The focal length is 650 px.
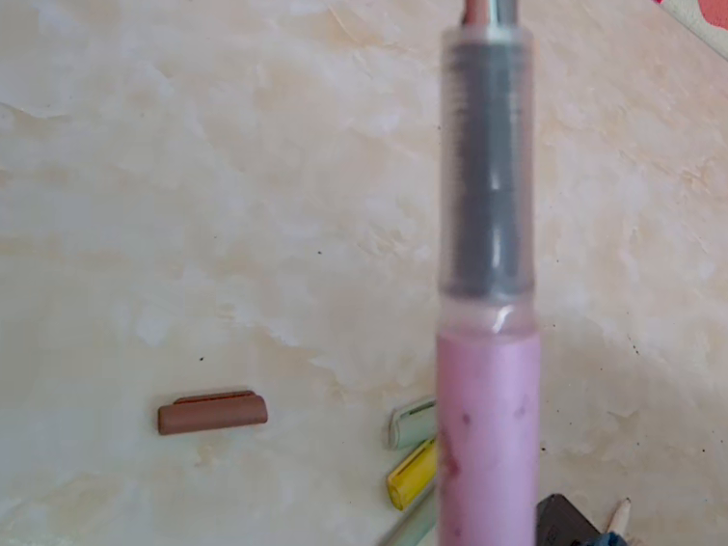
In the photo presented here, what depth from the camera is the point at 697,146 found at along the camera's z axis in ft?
1.74

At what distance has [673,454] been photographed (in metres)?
0.40

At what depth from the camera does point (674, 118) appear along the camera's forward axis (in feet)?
1.74

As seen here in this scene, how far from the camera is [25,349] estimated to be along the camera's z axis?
28.1cm

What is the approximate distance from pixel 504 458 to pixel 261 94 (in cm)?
32.3

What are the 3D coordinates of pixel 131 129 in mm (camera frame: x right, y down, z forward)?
(-106, -65, 329)

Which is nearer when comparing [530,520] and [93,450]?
[530,520]

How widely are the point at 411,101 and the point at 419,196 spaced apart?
64mm

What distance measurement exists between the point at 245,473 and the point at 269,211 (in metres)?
0.12

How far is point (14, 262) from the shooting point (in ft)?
0.95

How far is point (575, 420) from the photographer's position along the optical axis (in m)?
0.37

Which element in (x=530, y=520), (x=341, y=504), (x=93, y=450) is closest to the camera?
(x=530, y=520)

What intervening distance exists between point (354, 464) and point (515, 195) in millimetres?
265

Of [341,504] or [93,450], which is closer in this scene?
[93,450]

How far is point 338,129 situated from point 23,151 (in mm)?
151

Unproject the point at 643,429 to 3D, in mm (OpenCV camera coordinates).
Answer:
(179, 93, 393)

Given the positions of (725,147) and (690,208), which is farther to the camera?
(725,147)

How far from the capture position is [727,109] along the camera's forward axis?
22.63 inches

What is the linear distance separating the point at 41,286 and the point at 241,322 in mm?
79

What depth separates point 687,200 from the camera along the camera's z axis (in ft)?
1.63

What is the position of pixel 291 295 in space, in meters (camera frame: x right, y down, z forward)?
(-0.032, 0.009, 0.331)

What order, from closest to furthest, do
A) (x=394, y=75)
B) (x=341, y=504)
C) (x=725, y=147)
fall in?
(x=341, y=504)
(x=394, y=75)
(x=725, y=147)

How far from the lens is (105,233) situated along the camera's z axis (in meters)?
0.31
